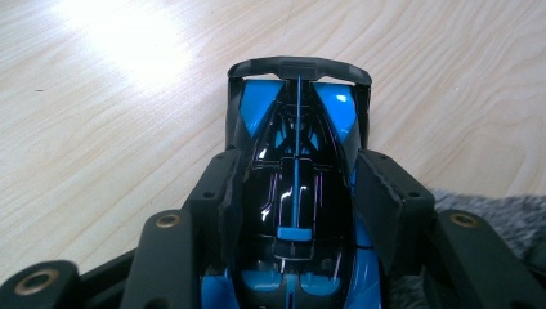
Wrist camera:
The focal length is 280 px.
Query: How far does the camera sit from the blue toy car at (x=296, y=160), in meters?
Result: 0.094
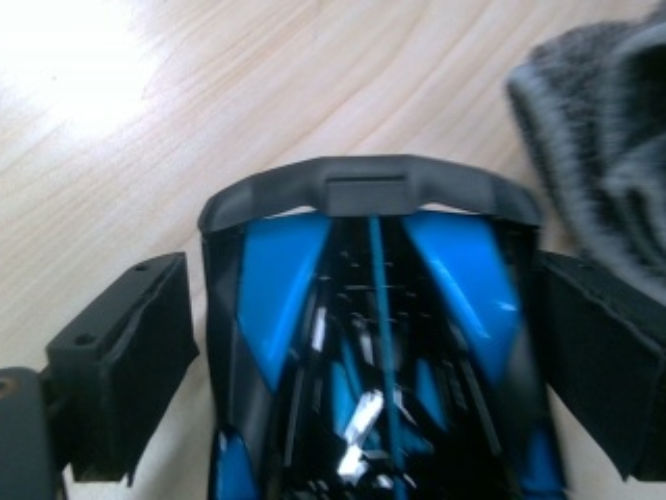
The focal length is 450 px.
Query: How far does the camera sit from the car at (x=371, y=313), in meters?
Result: 0.075
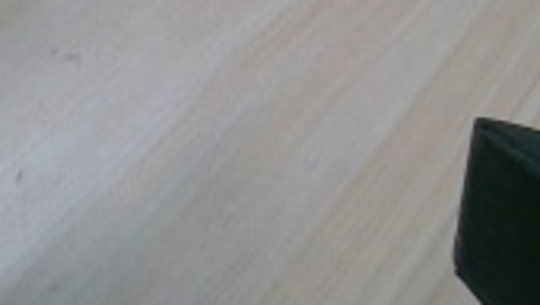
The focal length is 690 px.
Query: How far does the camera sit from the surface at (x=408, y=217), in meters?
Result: 0.169
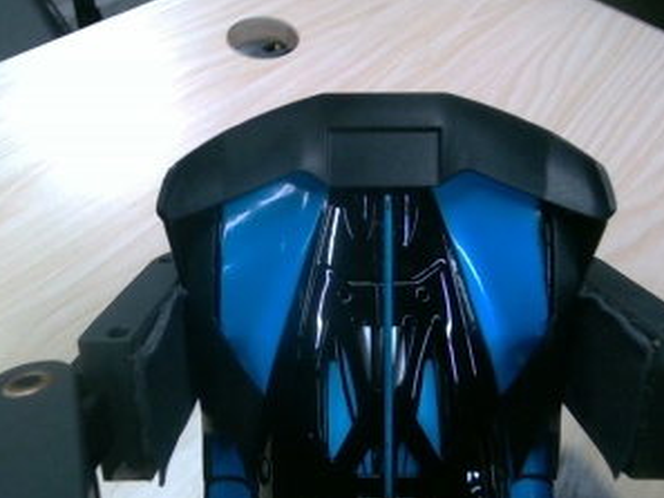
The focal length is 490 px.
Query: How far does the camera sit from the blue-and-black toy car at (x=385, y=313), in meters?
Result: 0.074
